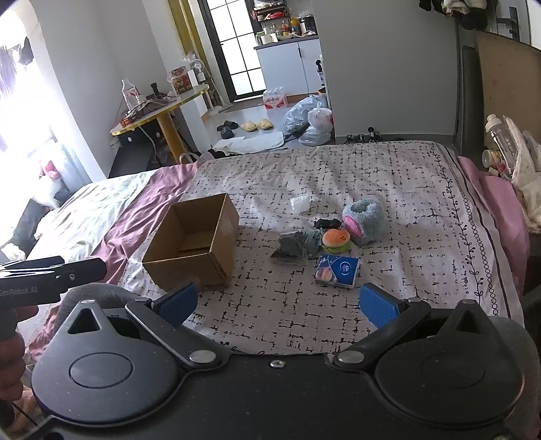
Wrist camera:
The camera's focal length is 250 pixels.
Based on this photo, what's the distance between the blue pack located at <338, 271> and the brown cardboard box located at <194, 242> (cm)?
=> Best guess: 34.6 cm.
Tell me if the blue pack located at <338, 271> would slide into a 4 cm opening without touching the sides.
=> No.
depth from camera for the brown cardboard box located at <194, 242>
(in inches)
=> Somewhere near 22.7 in.
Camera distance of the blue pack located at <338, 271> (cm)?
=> Roughly 41.0 cm.
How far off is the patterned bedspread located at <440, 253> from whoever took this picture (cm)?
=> It's 39.7 cm away.
